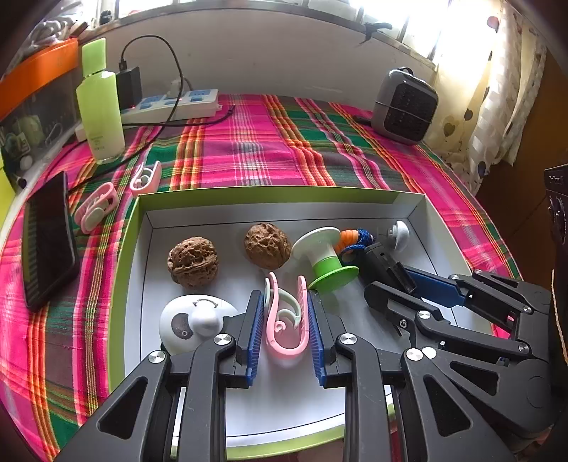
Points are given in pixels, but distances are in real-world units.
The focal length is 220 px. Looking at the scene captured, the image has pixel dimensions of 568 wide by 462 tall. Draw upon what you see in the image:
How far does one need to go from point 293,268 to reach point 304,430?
0.10 m

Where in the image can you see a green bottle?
(101,107)

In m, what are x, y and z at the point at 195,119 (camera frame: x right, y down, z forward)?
(-0.128, -0.176, 0.261)

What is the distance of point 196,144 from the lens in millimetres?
212

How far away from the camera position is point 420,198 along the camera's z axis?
0.18 meters

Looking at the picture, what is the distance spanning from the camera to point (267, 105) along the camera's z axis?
1.056 ft

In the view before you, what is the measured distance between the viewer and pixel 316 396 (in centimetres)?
10.0

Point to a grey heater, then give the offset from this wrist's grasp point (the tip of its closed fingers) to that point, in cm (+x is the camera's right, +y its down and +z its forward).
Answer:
(405,103), offset (20.2, -26.5, 13.9)

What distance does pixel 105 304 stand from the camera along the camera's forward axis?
106 mm

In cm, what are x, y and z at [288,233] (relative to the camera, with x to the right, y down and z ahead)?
(0.3, -0.6, 16.1)

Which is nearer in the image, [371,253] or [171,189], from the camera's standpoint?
[371,253]

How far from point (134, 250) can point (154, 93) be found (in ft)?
1.46

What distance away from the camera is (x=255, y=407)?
92 mm

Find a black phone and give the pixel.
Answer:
(48, 235)

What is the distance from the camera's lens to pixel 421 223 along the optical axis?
0.593 feet

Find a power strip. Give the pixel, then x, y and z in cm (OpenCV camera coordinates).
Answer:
(167, 105), at (-16.8, -19.6, 23.7)

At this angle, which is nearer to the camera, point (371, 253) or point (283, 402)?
point (283, 402)

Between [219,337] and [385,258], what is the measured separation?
115mm

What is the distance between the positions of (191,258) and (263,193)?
0.06 metres

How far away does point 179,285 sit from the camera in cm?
12.5

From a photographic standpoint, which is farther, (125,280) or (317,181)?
(317,181)

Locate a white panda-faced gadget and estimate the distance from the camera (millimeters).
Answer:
[194, 323], 93 millimeters
